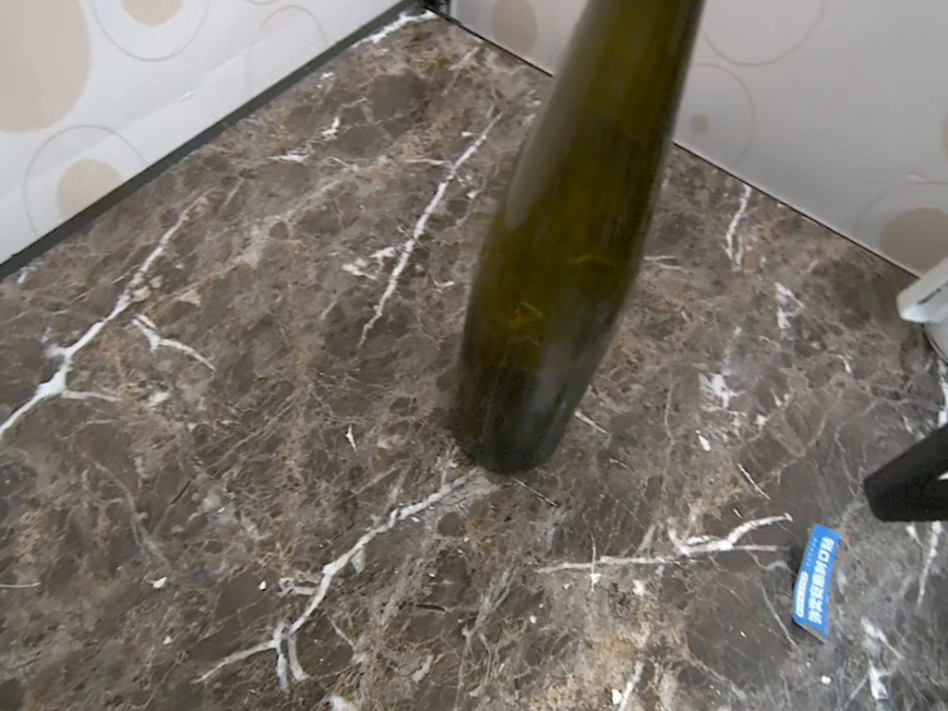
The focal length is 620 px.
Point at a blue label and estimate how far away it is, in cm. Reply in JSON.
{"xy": [827, 542], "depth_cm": 38.3}
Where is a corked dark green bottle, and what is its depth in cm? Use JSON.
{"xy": [556, 272], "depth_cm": 26.0}
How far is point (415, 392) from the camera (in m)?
0.42
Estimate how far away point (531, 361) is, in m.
0.30
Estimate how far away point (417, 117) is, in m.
0.55
